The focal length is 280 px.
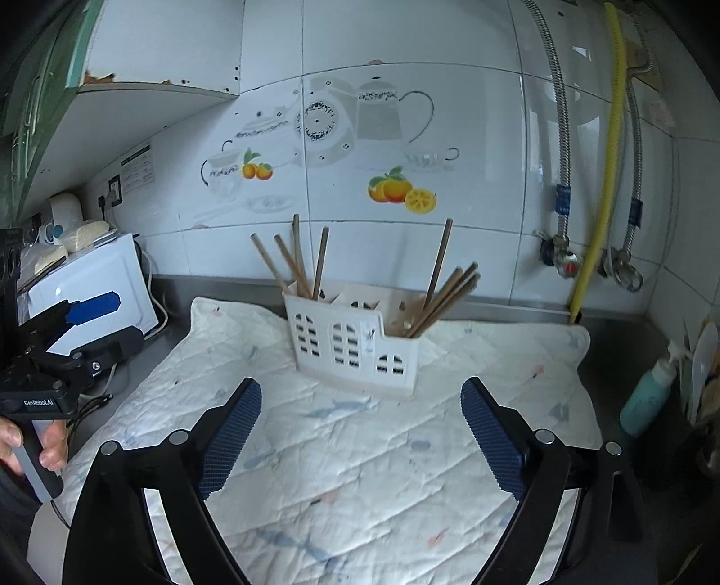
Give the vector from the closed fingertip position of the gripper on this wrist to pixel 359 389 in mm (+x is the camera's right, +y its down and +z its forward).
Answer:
(-1, 86, 266)

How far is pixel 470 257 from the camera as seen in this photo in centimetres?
39.0

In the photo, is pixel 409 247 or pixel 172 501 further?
pixel 409 247

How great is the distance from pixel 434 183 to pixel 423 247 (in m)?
0.098

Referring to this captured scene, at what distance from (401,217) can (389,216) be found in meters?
0.018

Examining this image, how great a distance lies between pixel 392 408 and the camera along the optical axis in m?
0.366

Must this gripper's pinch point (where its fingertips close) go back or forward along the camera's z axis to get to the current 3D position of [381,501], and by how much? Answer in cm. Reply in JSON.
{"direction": "forward", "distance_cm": 11.3}

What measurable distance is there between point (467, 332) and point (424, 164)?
0.260 m

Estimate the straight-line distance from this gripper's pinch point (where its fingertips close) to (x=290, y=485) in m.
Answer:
0.227

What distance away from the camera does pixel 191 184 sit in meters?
0.450

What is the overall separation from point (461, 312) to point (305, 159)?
13.38 inches

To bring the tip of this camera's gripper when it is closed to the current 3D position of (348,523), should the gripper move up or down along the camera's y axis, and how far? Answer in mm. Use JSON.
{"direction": "down", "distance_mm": 185}

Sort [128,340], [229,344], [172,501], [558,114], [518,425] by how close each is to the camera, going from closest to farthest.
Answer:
[172,501]
[518,425]
[128,340]
[558,114]
[229,344]

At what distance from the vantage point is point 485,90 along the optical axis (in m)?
0.267

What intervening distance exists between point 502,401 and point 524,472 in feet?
1.152

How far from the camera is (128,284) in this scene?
1.530ft

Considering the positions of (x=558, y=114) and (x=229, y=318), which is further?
(x=229, y=318)

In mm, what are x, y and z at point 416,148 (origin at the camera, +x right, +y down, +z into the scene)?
(81, -221, 338)

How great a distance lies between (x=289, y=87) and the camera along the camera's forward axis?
32.7cm

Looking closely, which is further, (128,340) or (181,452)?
(128,340)

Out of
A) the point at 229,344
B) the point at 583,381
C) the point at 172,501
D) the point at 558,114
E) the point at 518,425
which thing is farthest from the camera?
the point at 229,344

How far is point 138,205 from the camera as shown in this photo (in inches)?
20.22

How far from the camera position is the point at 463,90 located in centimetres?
27.6

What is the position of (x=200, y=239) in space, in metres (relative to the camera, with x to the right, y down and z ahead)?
(-0.336, -0.142, 0.507)

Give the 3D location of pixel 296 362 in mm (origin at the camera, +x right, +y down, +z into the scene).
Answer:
(-101, 90, 435)

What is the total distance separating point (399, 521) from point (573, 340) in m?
0.376

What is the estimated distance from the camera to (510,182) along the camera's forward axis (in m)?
0.322
